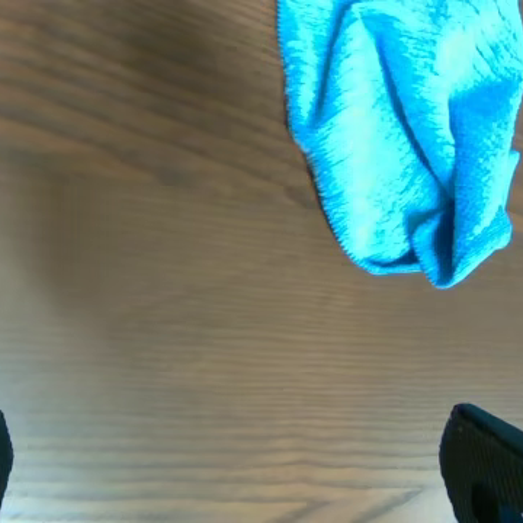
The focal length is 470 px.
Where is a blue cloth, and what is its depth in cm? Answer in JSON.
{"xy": [406, 67], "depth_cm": 29.9}
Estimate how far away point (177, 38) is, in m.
0.264
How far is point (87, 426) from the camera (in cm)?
23.6
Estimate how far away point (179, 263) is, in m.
0.259
